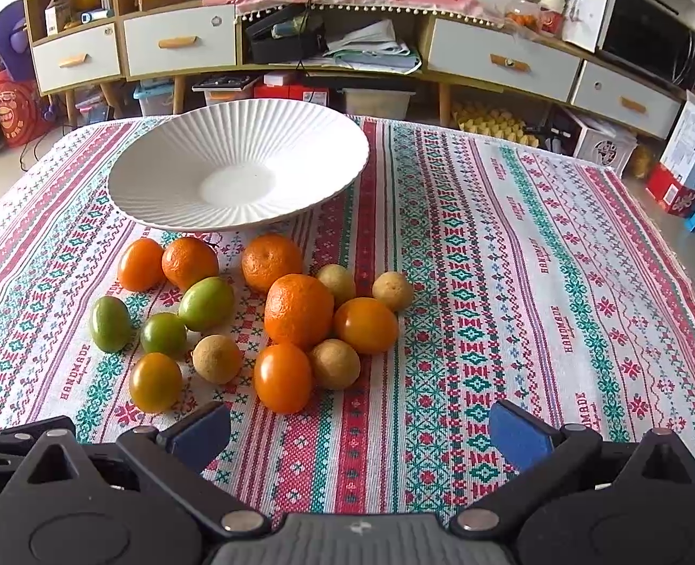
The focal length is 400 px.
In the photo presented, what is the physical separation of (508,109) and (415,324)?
4.381 ft

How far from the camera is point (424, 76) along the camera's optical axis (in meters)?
1.032

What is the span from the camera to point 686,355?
22.5cm

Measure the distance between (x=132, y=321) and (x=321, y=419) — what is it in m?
0.134

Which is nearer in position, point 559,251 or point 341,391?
point 341,391

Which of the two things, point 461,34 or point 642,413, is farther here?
point 461,34

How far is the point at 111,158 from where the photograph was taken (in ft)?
1.206

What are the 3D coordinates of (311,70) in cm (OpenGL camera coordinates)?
(-10.6, 61.2, -103.1)

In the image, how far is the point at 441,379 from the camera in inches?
8.35

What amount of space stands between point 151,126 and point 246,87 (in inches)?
29.93

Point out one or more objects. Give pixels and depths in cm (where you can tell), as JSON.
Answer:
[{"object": "fruits", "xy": [276, 316], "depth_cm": 20.0}, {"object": "long wooden cabinet", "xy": [502, 60], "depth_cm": 96.6}, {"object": "woven cloth", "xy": [523, 296], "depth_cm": 26.0}, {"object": "microwave", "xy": [652, 36]}, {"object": "big white ribbed plate", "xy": [238, 173], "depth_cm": 33.0}]

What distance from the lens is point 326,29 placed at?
3.380ft

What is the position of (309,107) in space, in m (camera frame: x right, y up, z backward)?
(-0.036, 0.165, -0.351)

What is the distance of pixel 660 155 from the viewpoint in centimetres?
108.3

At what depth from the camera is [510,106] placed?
1.259 meters

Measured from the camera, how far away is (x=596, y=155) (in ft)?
3.658

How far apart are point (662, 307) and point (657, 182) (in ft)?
4.093

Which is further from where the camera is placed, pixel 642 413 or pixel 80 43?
pixel 80 43
